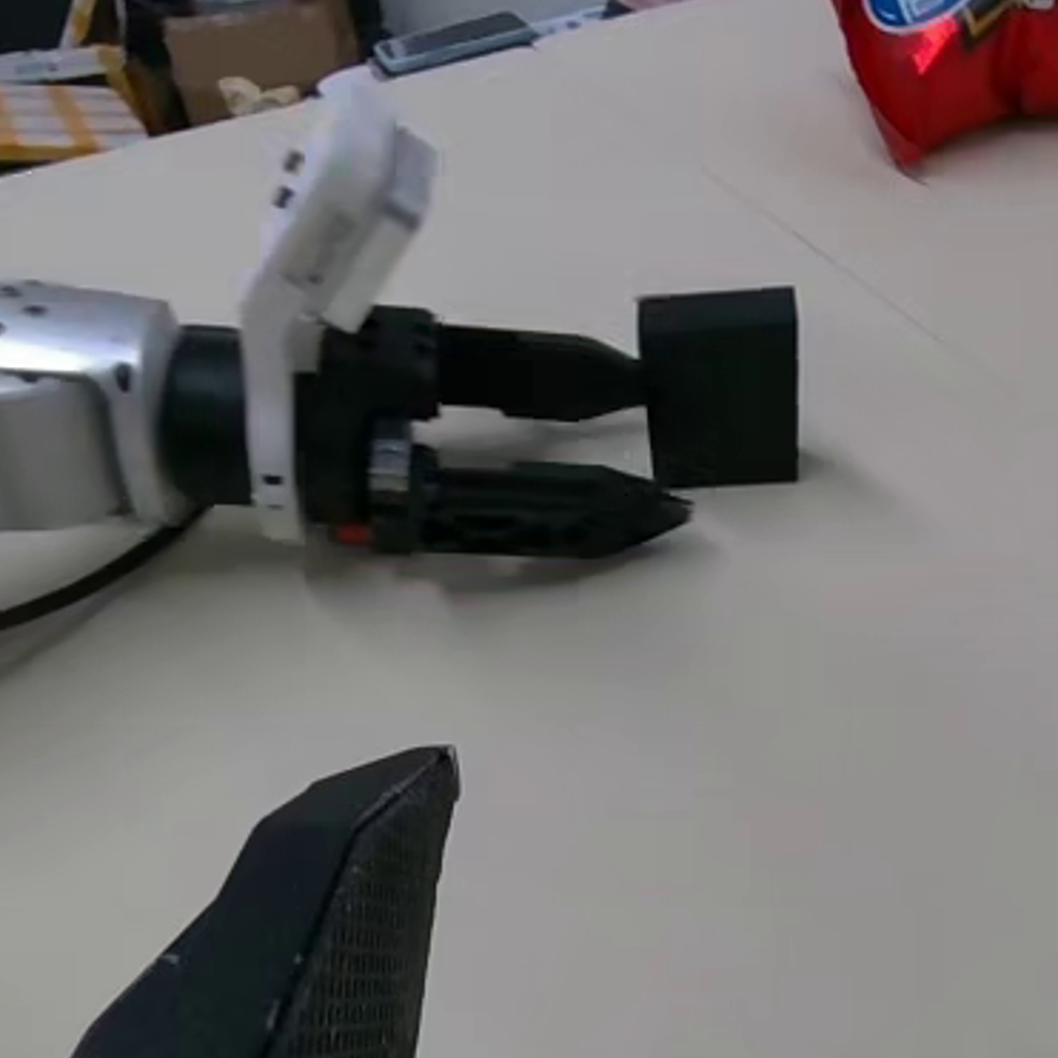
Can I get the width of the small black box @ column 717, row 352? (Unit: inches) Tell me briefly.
For the small black box @ column 717, row 352, the width is 1.7 in.

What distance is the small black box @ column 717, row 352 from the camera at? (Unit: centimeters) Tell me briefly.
In camera coordinates, the small black box @ column 717, row 352 has a depth of 30.8 cm.

